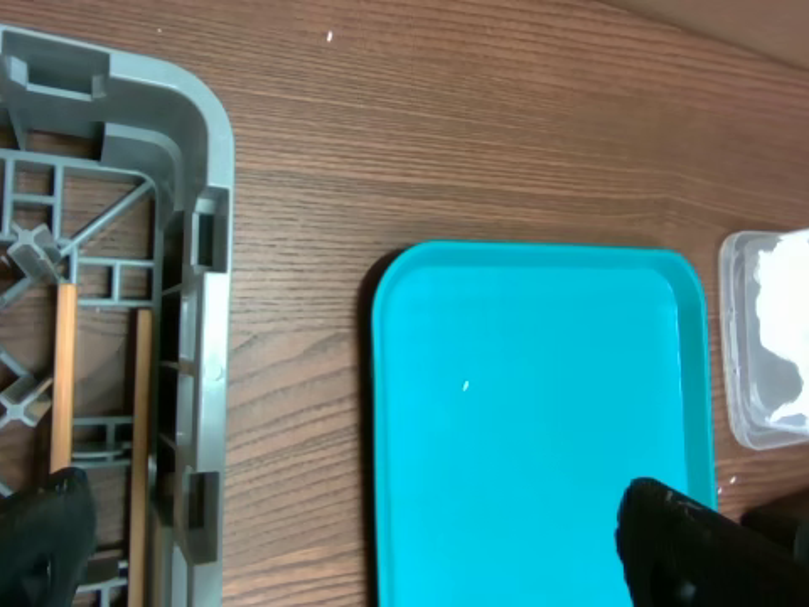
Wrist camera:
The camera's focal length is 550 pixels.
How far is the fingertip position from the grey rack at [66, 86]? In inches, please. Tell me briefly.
The gap is 6.8 inches.
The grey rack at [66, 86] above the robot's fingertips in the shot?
Yes.
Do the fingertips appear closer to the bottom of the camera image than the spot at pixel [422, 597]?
No.
